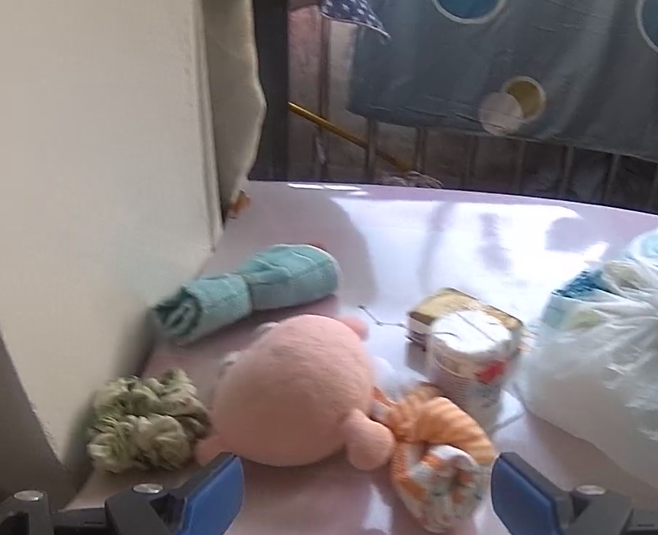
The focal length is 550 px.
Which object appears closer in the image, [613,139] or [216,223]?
[216,223]

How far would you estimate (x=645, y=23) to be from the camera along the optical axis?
1.218 meters

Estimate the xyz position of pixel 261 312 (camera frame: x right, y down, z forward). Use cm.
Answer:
(-5.6, 3.7, 45.0)

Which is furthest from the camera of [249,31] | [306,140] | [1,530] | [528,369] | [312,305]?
[306,140]

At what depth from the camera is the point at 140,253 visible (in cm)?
40.8

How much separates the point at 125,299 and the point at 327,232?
0.240m

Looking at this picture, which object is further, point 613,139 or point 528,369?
point 613,139

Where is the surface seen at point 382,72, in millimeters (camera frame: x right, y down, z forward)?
(143, -553, 1475)

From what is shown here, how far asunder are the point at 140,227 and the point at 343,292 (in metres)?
0.178

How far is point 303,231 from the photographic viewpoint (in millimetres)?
569

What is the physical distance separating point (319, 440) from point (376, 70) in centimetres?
136.4

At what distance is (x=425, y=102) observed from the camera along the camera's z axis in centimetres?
149.8

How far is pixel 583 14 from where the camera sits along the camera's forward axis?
49.76 inches

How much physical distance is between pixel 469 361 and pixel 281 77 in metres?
0.754

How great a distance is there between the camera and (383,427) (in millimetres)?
285

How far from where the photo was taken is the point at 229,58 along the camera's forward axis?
1.740ft

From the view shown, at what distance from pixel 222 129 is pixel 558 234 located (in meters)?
0.380

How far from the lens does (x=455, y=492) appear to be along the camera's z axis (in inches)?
10.10

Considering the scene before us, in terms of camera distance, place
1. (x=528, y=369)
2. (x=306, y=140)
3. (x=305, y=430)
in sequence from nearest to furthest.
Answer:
1. (x=305, y=430)
2. (x=528, y=369)
3. (x=306, y=140)

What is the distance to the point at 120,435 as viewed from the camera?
30.2 cm

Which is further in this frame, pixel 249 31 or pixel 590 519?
pixel 249 31

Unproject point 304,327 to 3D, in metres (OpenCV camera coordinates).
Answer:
(-0.014, 0.035, 0.321)

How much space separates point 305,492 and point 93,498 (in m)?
0.128
